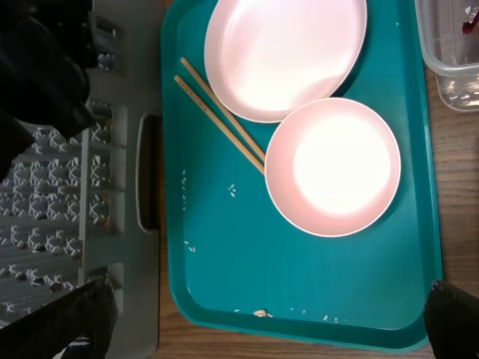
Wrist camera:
remaining fingertip advance to the bowl at pixel (332, 163)	22.5 cm
the thin light-wood chopstick at pixel (179, 80) left/right of gripper	Left
TCP to the thin light-wood chopstick at pixel (179, 80) along tool axis	36.0 cm
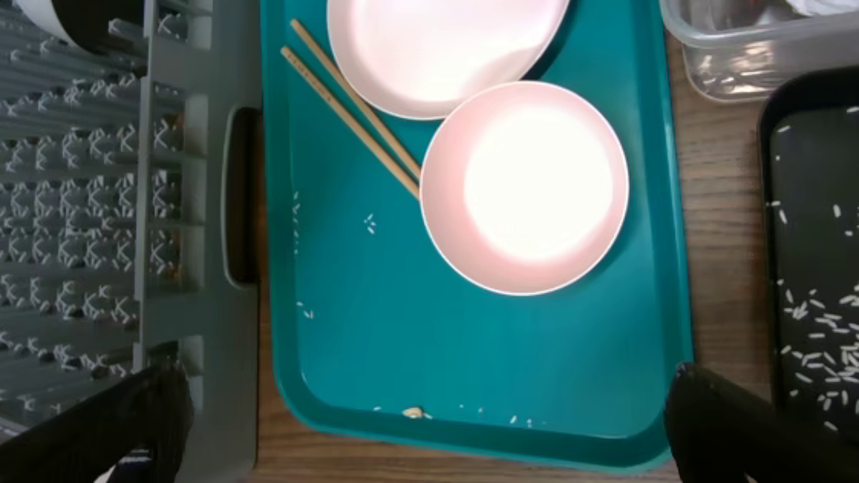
remaining fingertip advance to the black tray at pixel (839, 151)	16.9 cm
the thin light-wood chopstick at pixel (288, 54) left/right of gripper	Left
TCP to the thin light-wood chopstick at pixel (288, 54) along tool axis	36.0 cm
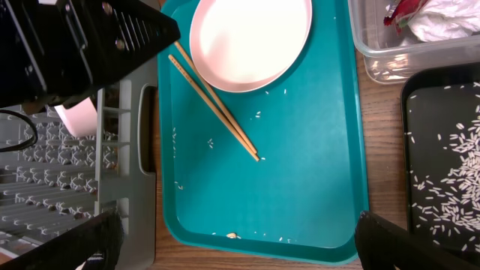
remaining fingertip advance to the chopstick at pixel (175, 63)	35.2 cm
the chopstick at pixel (175, 63) left/right of gripper	Left
TCP to the black tray at pixel (442, 107) along tool axis	16.8 cm
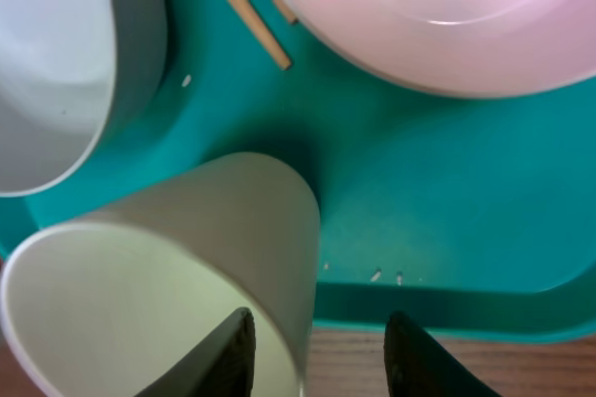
remaining fingertip advance to the chopstick at pixel (285, 61)	7.1 cm
the chopstick at pixel (285, 61) left/right of gripper	Left
TCP to the white bowl at pixel (67, 54) along tool axis	8.7 cm
